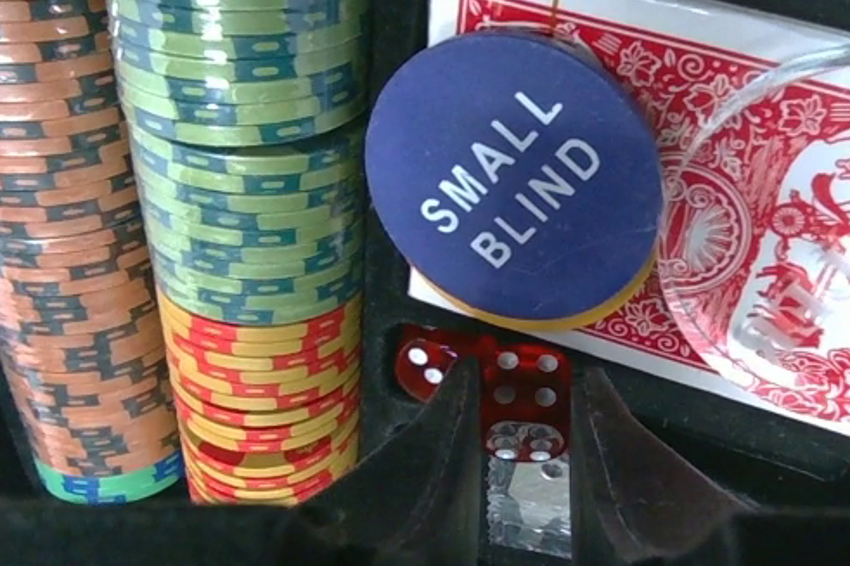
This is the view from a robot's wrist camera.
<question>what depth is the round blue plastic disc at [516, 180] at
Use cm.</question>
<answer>Roughly 11.4 centimetres</answer>
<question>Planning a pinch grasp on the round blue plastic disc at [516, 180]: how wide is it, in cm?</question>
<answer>Roughly 4.8 centimetres</answer>
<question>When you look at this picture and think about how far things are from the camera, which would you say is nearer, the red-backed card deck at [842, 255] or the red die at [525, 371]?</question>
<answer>The red-backed card deck</answer>
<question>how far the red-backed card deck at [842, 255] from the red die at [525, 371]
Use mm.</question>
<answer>Roughly 65 millimetres</answer>
